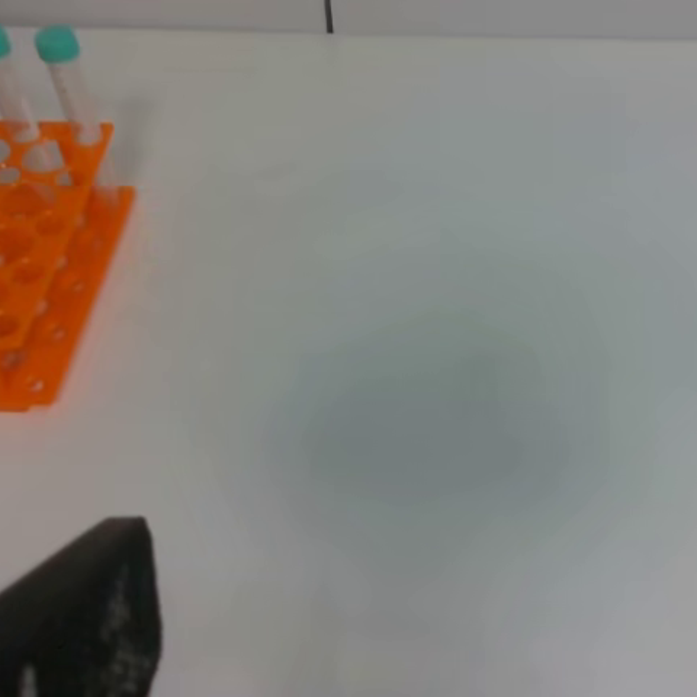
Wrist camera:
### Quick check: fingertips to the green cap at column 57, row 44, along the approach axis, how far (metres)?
0.38 metres

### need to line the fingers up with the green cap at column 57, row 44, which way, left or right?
left

